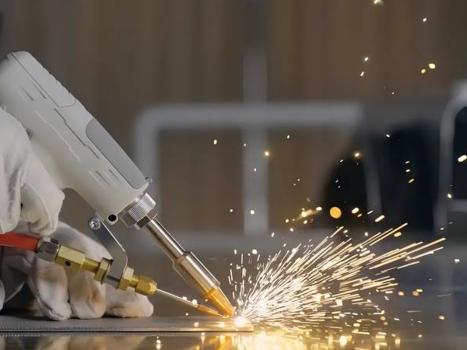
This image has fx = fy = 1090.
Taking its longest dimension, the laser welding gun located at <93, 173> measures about 288 mm.
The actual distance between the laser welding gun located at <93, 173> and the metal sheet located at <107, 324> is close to 140 mm.
